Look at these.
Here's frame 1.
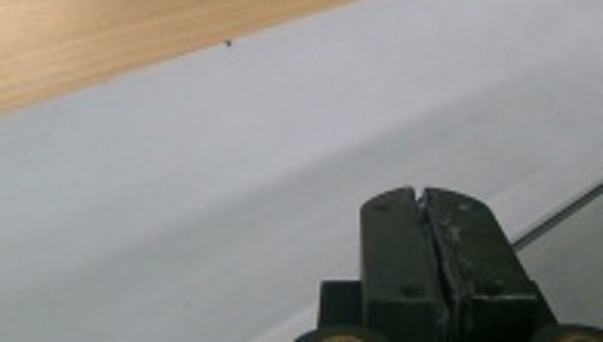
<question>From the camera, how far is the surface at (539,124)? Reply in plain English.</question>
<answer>The distance from the camera to the surface at (539,124) is 32.2 cm.</answer>
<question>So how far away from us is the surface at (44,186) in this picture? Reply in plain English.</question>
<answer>From the look of it, the surface at (44,186) is 24.3 cm from the camera.</answer>
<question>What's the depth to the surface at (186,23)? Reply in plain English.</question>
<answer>In this image, the depth of the surface at (186,23) is roughly 33.8 cm.</answer>
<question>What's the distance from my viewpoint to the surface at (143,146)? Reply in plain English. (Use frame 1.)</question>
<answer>The depth of the surface at (143,146) is 26.2 cm.</answer>
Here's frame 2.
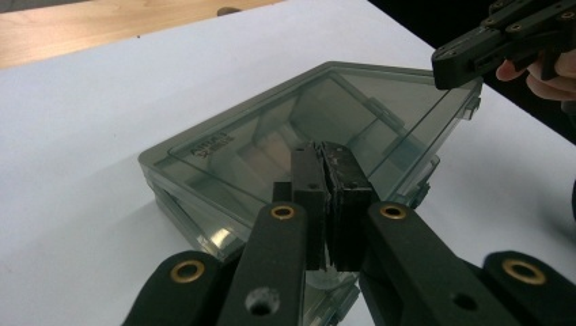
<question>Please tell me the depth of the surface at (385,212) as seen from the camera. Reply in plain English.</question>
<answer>The depth of the surface at (385,212) is 7.4 cm.</answer>
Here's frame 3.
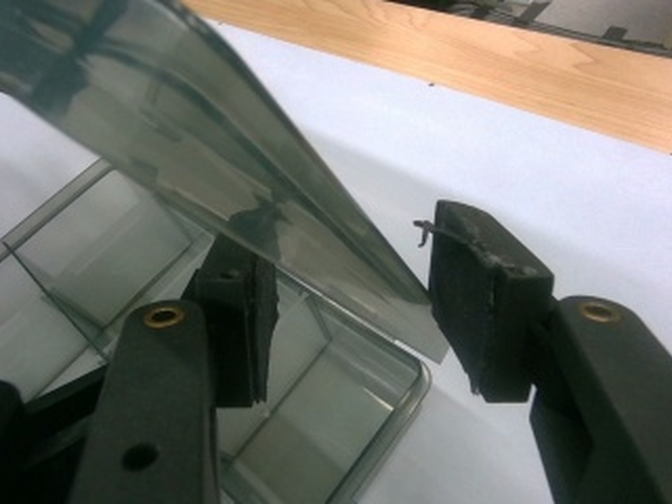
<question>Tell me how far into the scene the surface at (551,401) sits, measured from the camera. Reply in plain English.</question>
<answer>The surface at (551,401) has a depth from the camera of 7.4 cm.</answer>
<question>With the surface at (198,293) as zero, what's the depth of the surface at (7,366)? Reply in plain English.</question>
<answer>Relative to the surface at (198,293), the surface at (7,366) is further back by 11.1 cm.</answer>
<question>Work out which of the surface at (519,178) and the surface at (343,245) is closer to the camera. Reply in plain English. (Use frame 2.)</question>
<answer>Checking the surface at (519,178) against the surface at (343,245), the one with less depth is the surface at (343,245).</answer>
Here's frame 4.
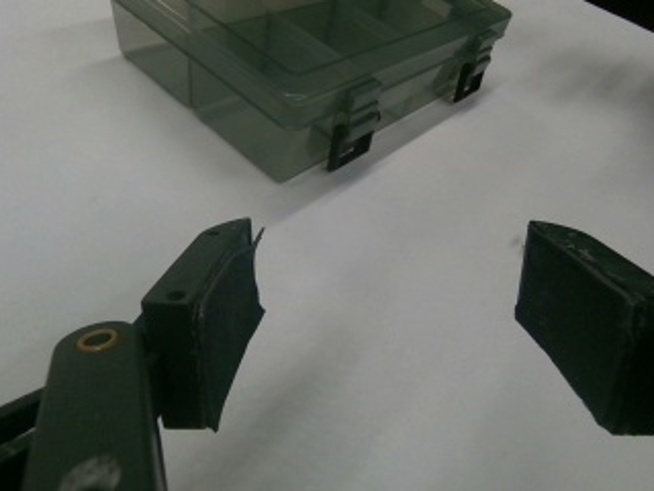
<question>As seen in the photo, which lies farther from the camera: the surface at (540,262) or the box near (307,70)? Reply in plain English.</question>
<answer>From the camera's viewpoint, the farther of the surface at (540,262) and the box near (307,70) is the box near (307,70).</answer>
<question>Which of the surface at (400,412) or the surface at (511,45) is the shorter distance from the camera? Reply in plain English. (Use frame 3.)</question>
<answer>Of the surface at (400,412) and the surface at (511,45), the shallower in depth is the surface at (400,412).</answer>
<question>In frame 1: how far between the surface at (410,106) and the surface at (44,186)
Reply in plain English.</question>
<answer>The Euclidean distance from the surface at (410,106) to the surface at (44,186) measures 15.9 cm.</answer>
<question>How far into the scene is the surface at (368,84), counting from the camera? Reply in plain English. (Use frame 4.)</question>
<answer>In camera coordinates, the surface at (368,84) has a depth of 19.3 cm.</answer>
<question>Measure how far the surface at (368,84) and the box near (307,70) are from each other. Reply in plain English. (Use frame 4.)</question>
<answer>Measured in 3D, the distance from the surface at (368,84) to the box near (307,70) is 2.9 cm.</answer>
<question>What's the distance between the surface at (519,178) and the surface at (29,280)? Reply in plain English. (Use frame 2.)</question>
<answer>The surface at (519,178) and the surface at (29,280) are 45.4 cm apart.</answer>
